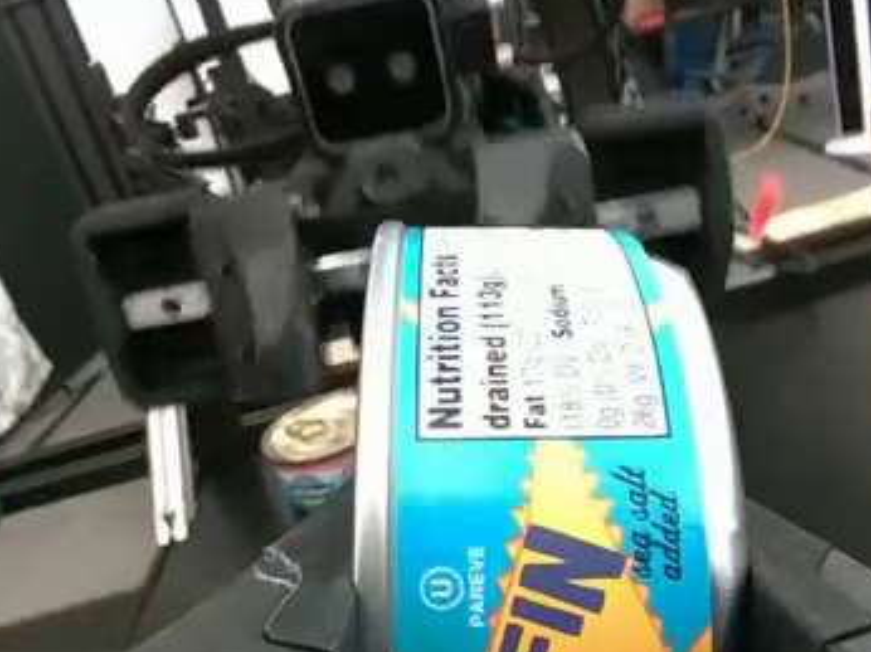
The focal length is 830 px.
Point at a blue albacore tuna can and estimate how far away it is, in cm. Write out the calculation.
Position in the image: (550, 502)
Endpoints: (356, 516), (738, 516)
Span in pixels = 738 - 356 = 382 px
Actual span ≈ 3.5 cm
Depth = focal length * actual span / span in pixels = 830 * 3.5 / 382 = 7.6 cm
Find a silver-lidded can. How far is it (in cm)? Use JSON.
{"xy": [308, 441], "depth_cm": 53.4}
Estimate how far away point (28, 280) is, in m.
3.529
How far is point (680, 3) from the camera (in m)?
4.165
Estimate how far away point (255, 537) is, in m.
0.527
